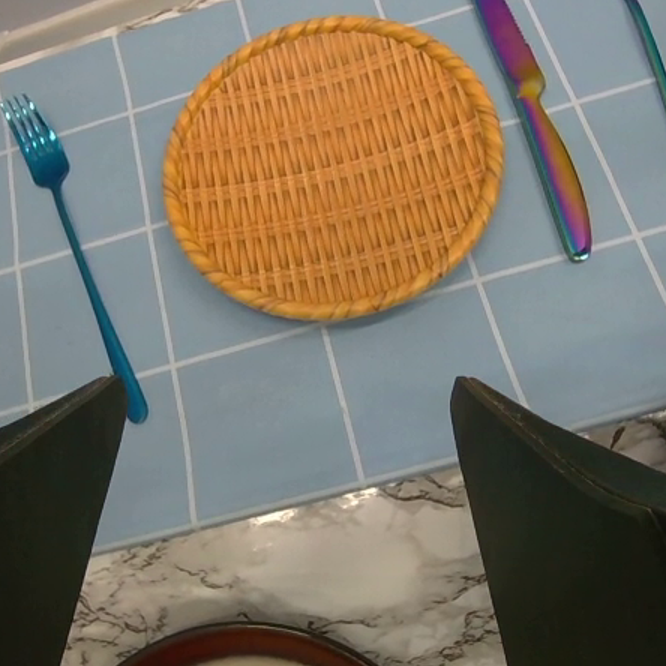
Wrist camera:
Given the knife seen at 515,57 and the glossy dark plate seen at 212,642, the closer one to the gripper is the glossy dark plate.
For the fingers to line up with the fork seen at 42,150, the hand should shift fifteen centimetres left.
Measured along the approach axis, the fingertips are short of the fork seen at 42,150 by twenty-two centimetres.
